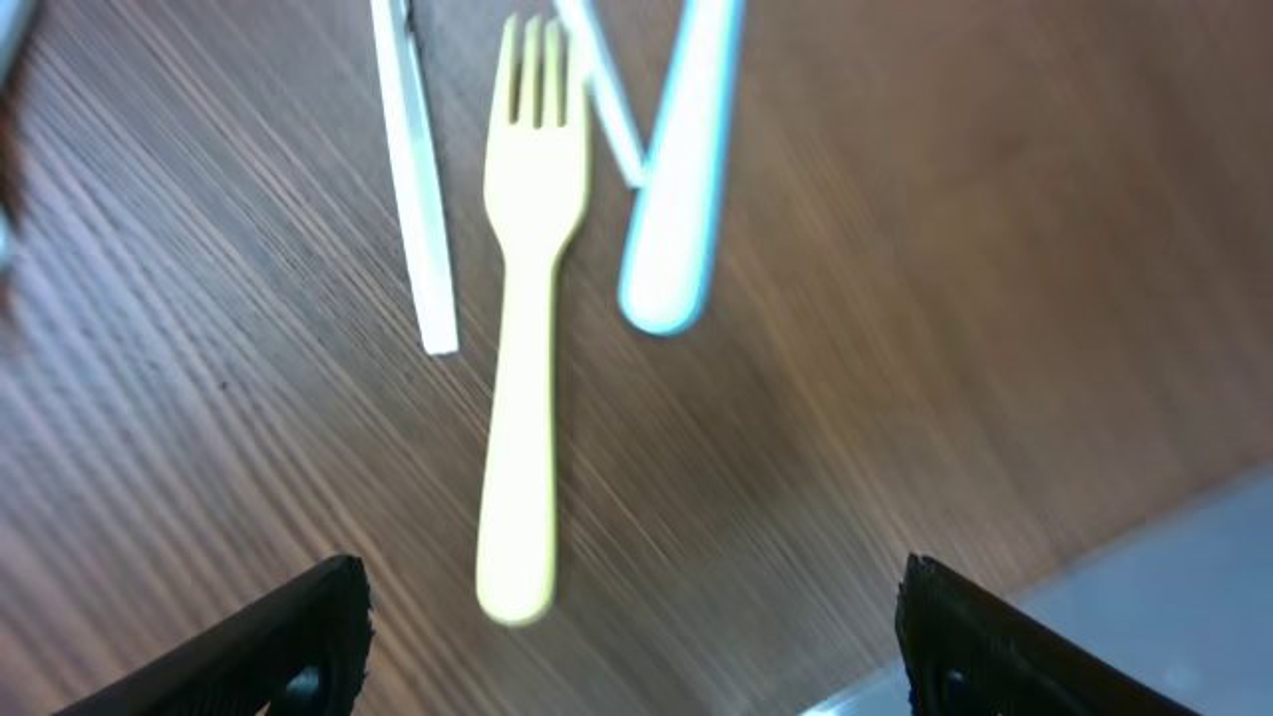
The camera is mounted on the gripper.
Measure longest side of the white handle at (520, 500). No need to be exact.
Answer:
10 cm.
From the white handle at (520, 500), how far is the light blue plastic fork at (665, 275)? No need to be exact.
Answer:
7 cm.
